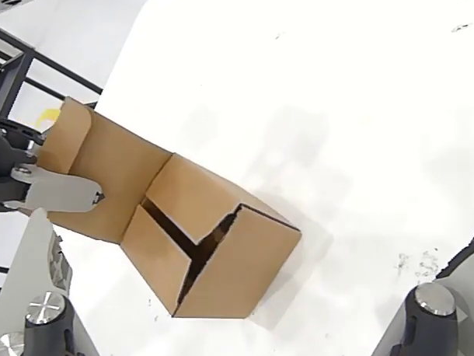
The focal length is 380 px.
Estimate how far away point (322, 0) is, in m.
0.367
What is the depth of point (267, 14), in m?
0.417
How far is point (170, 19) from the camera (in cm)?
58.5
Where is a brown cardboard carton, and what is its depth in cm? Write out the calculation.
Pixel: (220, 240)
Opposite edges: (43, 145), (266, 290)
Apparent span = √((266 − 43)² + (290 − 145)²) = 266 px
Physical span ≈ 18.2 cm
Distance from the camera = focal length × physical span / apparent span = 380 × 18.2 / 266 = 26.0 cm
